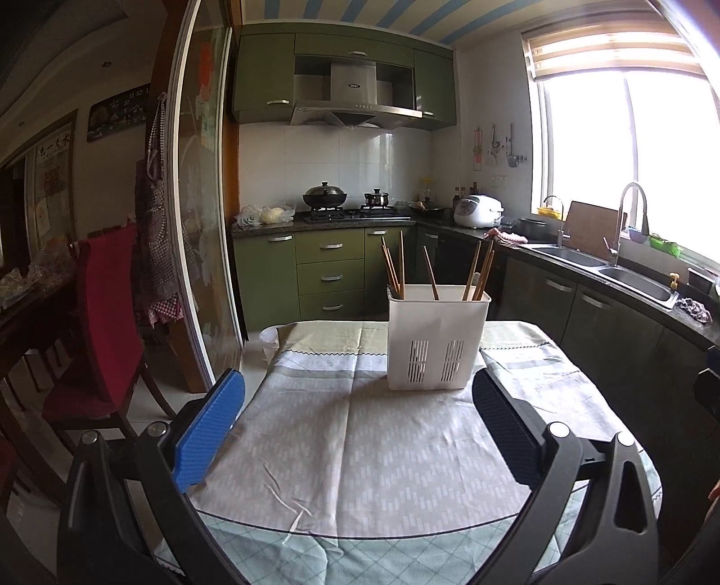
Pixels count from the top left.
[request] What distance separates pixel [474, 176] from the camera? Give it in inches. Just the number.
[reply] 76.3
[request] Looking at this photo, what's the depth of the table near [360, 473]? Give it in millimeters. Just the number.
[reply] 277
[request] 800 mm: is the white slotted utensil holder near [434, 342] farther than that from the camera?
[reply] Nope.
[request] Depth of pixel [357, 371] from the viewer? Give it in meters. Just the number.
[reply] 0.471
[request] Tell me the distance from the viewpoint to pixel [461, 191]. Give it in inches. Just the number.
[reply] 79.6
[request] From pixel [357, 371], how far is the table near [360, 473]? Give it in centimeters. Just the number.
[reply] 20.9
